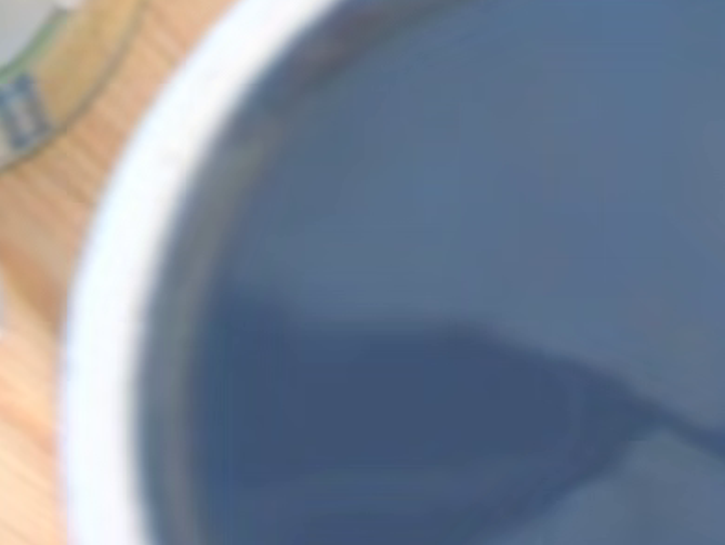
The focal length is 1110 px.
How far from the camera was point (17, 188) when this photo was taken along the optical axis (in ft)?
0.568

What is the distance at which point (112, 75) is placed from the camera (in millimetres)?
176

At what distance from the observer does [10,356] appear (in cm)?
17.0

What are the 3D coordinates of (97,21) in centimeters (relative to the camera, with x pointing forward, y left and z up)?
(16.1, 3.8, 3.6)

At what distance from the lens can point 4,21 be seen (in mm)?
142

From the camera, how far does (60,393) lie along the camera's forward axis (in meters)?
0.170

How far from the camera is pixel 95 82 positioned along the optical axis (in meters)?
0.173

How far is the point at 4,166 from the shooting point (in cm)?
17.1

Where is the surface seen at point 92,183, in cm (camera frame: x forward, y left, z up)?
(17.6, 4.3, 1.4)

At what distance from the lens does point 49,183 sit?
174 mm

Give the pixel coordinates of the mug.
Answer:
(510,330)
